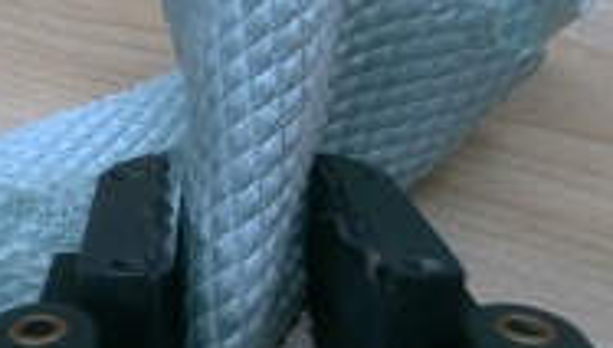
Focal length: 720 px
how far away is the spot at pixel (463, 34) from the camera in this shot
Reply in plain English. Maybe 3.9 inches.
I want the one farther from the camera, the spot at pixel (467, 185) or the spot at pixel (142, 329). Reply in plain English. The spot at pixel (467, 185) is the more distant one.
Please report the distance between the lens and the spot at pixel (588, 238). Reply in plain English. That's 4.6 inches.
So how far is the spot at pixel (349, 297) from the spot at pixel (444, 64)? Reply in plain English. Just about 1.4 inches.
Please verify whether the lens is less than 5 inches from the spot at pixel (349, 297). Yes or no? Yes
